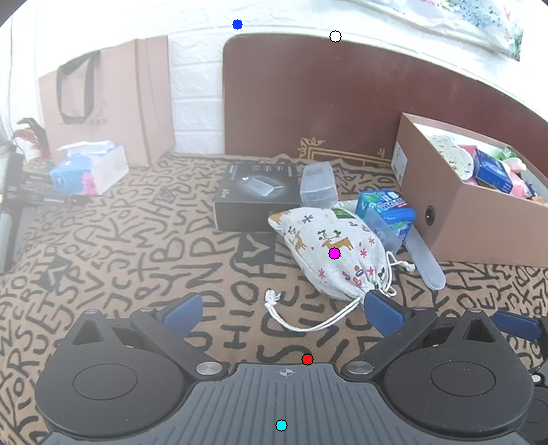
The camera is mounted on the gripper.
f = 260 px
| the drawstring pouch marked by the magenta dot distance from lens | 21.3 centimeters. |
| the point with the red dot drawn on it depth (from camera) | 18.9 centimeters. |
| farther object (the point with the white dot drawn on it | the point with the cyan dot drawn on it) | The point with the white dot drawn on it. |
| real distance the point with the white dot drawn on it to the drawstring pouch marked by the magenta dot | 40.9 centimeters. |
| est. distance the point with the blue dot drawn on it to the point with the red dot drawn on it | 53.3 centimeters. |
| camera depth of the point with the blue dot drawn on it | 35.8 centimeters. |
